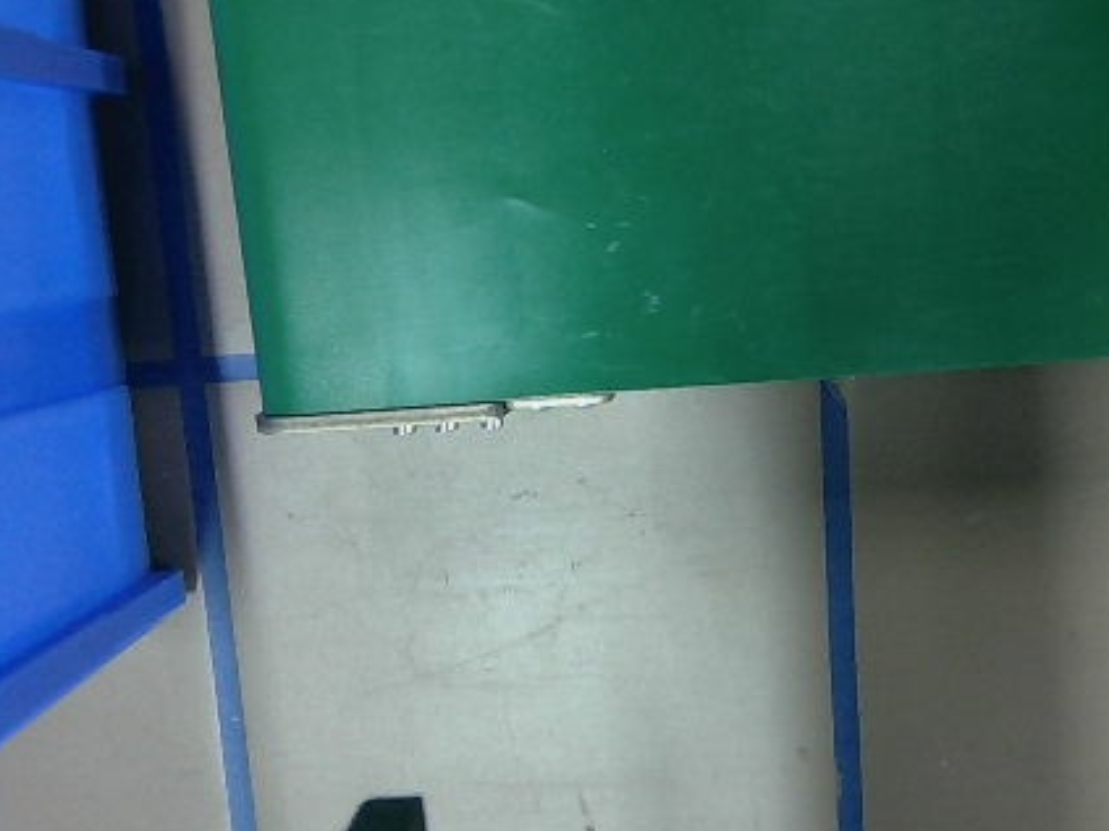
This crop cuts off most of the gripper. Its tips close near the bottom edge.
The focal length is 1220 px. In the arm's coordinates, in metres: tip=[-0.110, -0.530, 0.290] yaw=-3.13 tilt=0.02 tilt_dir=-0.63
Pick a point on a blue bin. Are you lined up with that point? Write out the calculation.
Blue bin: at (11, 583)
Where the gripper would land: (768, 458)
Error right in the image ≈ -0.234 m
Error up in the image ≈ -0.019 m
Image right, in the arm's axes = (cos(yaw), sin(yaw)) = (cos(-3.13), sin(-3.13)) = (-1.000, -0.012)
Image up, in the arm's axes = (-sin(yaw), cos(yaw)) = (0.012, -1.000)
Move = error right * image right + error up * image up = -0.234 * (-1.000, -0.012) + (-0.019) * (0.012, -1.000) = (0.234, 0.022) m
New position = tip + move = (-0.110, -0.530) + (0.234, 0.022) = (0.124, -0.508) m
Length of the move = sqrt(0.234^2 + 0.022^2) = 0.235 m
Lined up (within 0.02 m)? 0.235 >= 0.02, so no
